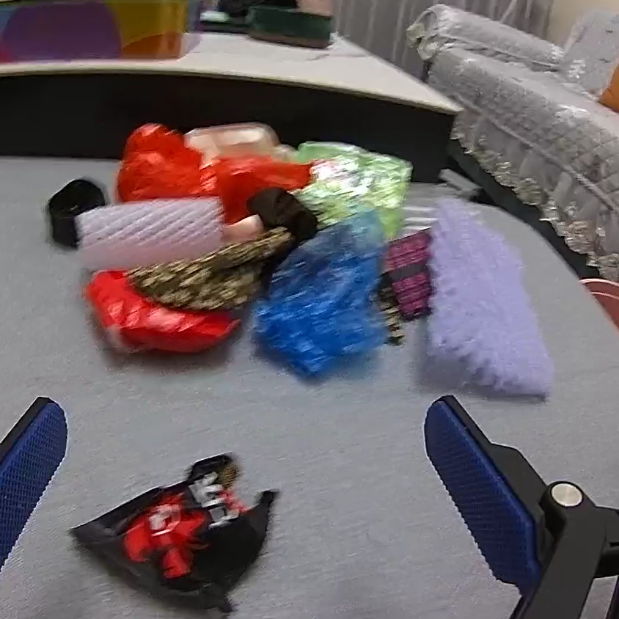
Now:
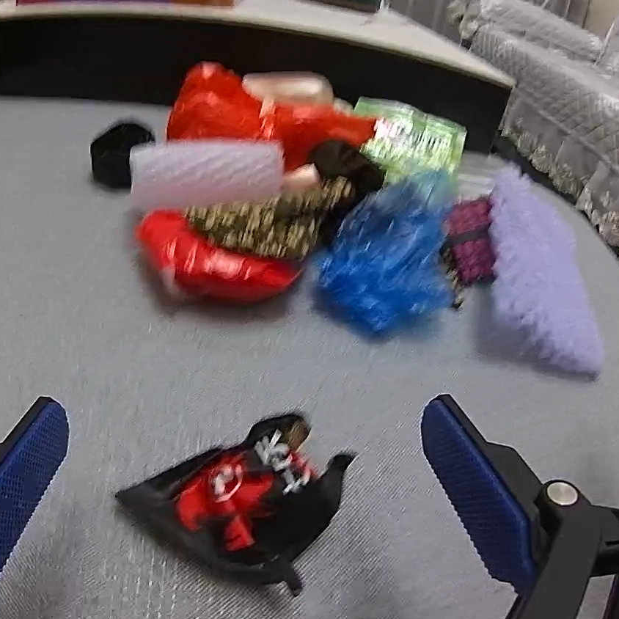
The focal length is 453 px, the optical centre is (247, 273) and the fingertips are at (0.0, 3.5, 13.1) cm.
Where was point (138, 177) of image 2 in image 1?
[85, 239]
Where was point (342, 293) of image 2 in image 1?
[279, 338]
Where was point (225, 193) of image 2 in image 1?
[164, 250]
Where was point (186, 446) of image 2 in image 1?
[133, 488]
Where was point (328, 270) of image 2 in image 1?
[266, 316]
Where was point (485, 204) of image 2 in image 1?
[424, 239]
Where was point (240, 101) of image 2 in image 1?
[181, 158]
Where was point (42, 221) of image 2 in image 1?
[3, 281]
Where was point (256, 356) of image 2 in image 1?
[197, 403]
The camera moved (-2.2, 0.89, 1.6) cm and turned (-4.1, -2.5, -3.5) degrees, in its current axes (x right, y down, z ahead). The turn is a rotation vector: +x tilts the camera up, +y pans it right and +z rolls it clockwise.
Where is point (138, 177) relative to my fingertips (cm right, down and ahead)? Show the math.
In image 1: (85, 239)
Lens distortion: too large to triangulate
Depth by eye ~ 22.8 cm
Right of the camera ~ -5.7 cm
Down from the camera ~ -5.0 cm
Offset = (right, down, depth) - fingertips = (-5.7, -5.0, 22.8) - (0.0, 3.5, 13.1) = (-5.7, -8.5, 9.7) cm
Between the fingers? no
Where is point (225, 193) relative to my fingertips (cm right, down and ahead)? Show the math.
In image 1: (164, 250)
Lens distortion: small
Without the rotation = (164, 250) rotated by (4.1, 2.5, 3.5) degrees = (186, 213)
Parallax in x = 186 - 225 = -39 px
Pixels from centre = 186 - 247 = -61 px
Depth = (focal length * move right - pixels from centre * move ahead) / parallax = (453 * (-2.2) - (-61) * 1.6) / (-39) = (-996.6 - (-97.6)) / (-39) = -899 / (-39) = 23.1 cm
Right of the camera = (x - centre x) * depth / focal length = (225 - 247) * 23.1 / 453 = -1.1 cm
Down from the camera = (y - centre y) * depth / focal length = (193 - 273) * 23.1 / 453 = -4.1 cm
Offset = (right, down, depth) - fingertips = (-1.1, -4.1, 23.1) - (0.0, 3.5, 13.1) = (-1.1, -7.6, 10.0) cm
Between the fingers? no
